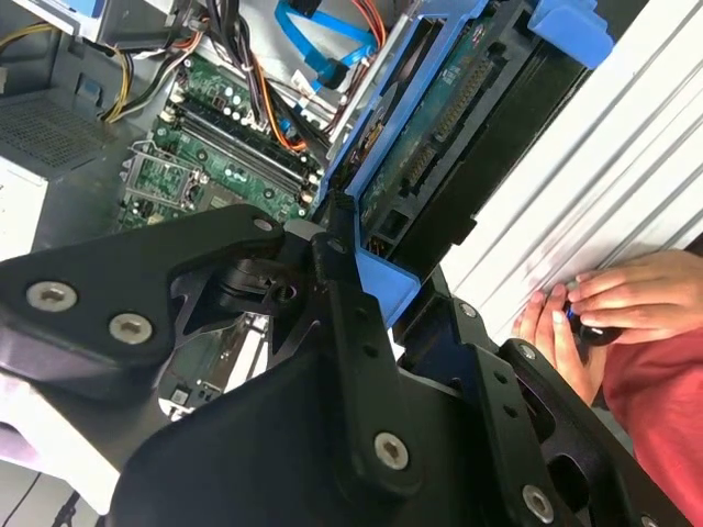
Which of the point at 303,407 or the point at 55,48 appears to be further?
the point at 55,48

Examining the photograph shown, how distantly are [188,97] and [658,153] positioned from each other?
0.456 m

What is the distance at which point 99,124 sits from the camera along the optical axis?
0.400 metres

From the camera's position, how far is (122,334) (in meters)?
0.065

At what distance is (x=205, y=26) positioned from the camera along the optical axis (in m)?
0.361

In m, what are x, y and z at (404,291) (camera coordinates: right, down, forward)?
(0.016, 0.009, 0.125)

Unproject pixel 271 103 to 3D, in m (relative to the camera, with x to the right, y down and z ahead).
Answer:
(-0.064, -0.131, 0.360)

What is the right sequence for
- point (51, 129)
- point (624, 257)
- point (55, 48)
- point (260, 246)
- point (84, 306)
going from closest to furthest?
point (84, 306) → point (260, 246) → point (51, 129) → point (55, 48) → point (624, 257)

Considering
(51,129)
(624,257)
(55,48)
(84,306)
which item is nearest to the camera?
(84,306)

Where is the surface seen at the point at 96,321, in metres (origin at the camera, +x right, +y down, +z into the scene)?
(-0.038, 0.009, 0.064)

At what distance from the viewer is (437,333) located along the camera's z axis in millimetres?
121

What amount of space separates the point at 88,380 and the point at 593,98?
46.5 cm

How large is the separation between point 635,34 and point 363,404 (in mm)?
456

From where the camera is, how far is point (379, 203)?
0.424 feet

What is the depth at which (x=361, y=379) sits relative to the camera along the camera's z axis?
7.2 cm

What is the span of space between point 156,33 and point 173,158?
5.43 inches

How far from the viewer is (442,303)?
12.8 centimetres

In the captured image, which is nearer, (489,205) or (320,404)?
(320,404)

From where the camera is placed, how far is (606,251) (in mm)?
478

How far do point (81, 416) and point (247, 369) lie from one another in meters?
0.439

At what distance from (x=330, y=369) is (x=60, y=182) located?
331 mm

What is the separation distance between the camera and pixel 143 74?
0.405m

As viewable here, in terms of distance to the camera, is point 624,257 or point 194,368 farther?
point 624,257
